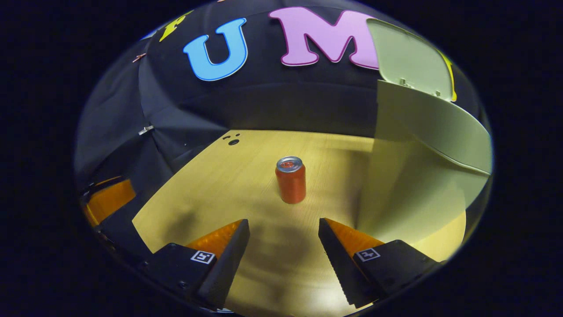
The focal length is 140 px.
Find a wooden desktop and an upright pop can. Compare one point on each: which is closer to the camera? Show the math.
Wooden desktop: at (211, 185), depth ≈ 44.5 cm
Upright pop can: at (291, 179), depth ≈ 27.5 cm
Comparison: 27.5 < 44.5
Answer: upright pop can
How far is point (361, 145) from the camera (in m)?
0.474
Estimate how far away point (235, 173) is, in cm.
46.7
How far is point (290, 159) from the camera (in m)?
0.293
